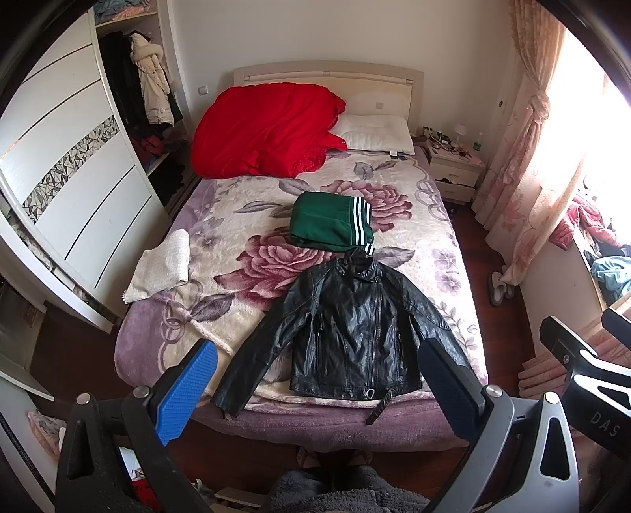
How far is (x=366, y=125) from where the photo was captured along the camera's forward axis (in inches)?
57.96

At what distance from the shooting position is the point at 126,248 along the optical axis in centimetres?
130.8

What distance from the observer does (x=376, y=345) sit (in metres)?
0.733

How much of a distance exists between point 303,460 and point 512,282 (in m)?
1.621

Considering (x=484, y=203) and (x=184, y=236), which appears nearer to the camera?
(x=184, y=236)

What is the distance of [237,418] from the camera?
0.636m

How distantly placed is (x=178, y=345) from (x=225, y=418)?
318mm

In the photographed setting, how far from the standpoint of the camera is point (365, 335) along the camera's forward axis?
29.53 inches

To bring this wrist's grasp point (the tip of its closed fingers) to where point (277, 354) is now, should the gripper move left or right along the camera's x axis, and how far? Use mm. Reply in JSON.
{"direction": "left", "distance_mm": 117}

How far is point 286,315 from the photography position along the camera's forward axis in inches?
30.64

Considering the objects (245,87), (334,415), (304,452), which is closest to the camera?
(334,415)

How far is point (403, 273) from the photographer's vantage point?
0.899 meters

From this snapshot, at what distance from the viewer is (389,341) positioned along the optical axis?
736 millimetres

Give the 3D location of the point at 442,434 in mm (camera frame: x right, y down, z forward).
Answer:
(417, 542, 579)

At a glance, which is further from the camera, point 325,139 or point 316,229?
point 325,139

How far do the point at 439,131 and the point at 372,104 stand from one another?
0.617 metres

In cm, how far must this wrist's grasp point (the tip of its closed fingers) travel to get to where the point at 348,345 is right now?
64.2

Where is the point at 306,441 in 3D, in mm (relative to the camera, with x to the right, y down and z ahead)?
(-27, 544, 628)

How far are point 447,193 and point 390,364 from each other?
1.635m

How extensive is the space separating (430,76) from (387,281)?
1.647m

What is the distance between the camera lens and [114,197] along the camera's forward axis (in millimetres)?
1122

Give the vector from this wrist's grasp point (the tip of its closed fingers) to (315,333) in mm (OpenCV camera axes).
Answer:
(1, 171, 633)

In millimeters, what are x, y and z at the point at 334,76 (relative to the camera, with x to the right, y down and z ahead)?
(142, -1391, 1351)

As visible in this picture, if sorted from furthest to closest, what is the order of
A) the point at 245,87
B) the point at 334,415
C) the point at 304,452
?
the point at 245,87 > the point at 304,452 > the point at 334,415

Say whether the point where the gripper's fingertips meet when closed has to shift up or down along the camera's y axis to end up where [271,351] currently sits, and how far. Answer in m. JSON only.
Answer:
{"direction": "down", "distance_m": 0.218}

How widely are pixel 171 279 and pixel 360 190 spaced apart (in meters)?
0.997

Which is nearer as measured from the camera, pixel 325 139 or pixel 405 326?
pixel 405 326
